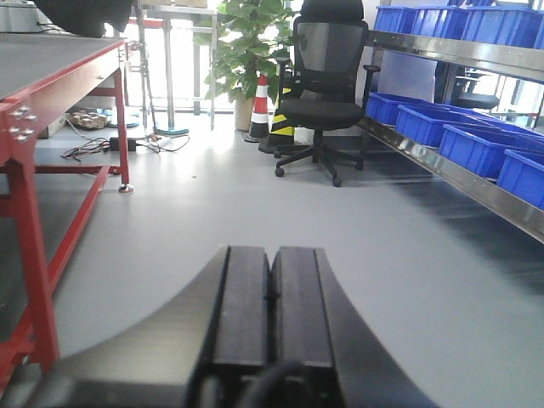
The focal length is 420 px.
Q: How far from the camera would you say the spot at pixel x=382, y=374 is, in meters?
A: 0.073 meters.
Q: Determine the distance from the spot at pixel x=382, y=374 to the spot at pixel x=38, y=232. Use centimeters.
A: 105.0 centimeters.
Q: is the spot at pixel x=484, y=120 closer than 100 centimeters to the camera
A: No.
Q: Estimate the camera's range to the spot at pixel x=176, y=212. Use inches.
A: 84.2 inches.
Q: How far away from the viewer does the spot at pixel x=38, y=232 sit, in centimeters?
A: 97.2 centimeters.
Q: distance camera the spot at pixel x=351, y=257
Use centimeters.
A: 183.2 centimeters.
